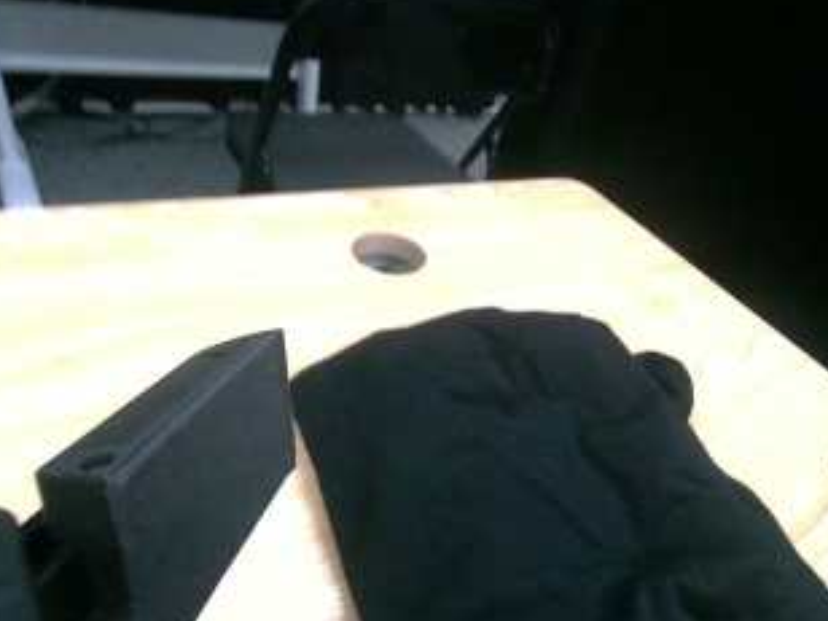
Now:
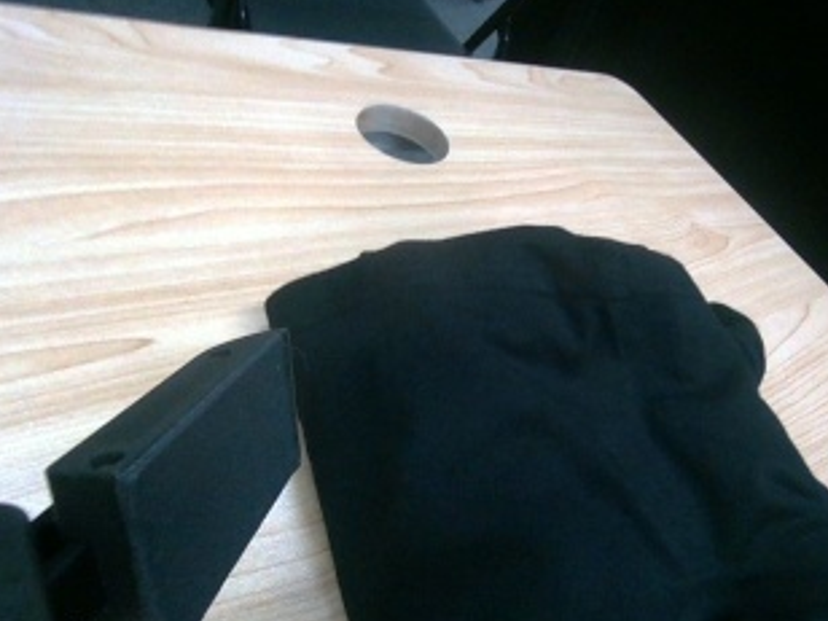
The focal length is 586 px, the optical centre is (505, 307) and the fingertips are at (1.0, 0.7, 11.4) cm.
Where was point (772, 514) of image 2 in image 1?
[675, 501]
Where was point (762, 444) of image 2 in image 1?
[668, 450]
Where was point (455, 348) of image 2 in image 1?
[415, 398]
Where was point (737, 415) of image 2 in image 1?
[649, 430]
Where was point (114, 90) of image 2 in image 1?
[169, 255]
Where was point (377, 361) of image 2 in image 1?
[360, 414]
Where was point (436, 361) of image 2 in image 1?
[401, 408]
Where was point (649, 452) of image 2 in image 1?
[579, 466]
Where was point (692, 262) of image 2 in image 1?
[642, 320]
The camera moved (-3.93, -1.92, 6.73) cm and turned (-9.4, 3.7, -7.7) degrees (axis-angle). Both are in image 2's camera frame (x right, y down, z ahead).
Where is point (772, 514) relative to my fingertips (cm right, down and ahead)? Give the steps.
Match in image 1: (675, 501)
Lens distortion: small
Without the rotation = (675, 501) rotated by (9.4, -3.7, 7.7) degrees = (609, 414)
Disparity in x = 609 − 772 = -163 px
Pixels from centre = 609 − 505 = 104 px
Depth = (focal length × move right − pixels from centre × move ahead) ÷ disparity = (586 × (-3.93) − 104 × 6.73) ÷ (-163) = (-2302.98 − 699.92) ÷ (-163) = -3002.9 ÷ (-163) = 18.4 cm
Right of the camera ≈ 8.5 cm
Down from the camera ≈ 6.6 cm
Offset = (right, down, depth) − fingertips = (8.5, 6.6, 18.4) − (1.0, 0.7, 11.4) = (7.5, 5.9, 7.0) cm
Between the fingers? no
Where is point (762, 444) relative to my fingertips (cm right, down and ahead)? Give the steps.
Match in image 1: (668, 450)
Lens distortion: small
Without the rotation = (668, 450) rotated by (9.4, -3.7, 7.7) degrees = (611, 367)
Disparity in x = 611 − 762 = -151 px
Pixels from centre = 611 − 505 = 106 px
Depth = (focal length × move right − pixels from centre × move ahead) ÷ disparity = (586 × (-3.93) − 106 × 6.73) ÷ (-151) = (-2302.98 − 713.38) ÷ (-151) = -3016.36 ÷ (-151) = 20.0 cm
Right of the camera = (x − centre x) × depth ÷ focal length = (762 − 505) × 20.0 ÷ 586 = 8.8 cm
Down from the camera = (y − centre y) × depth ÷ focal length = (444 − 307) × 20.0 ÷ 586 = 4.7 cm
Offset = (right, down, depth) − fingertips = (8.8, 4.7, 20.0) − (1.0, 0.7, 11.4) = (7.8, 4.0, 8.6) cm
Between the fingers? no
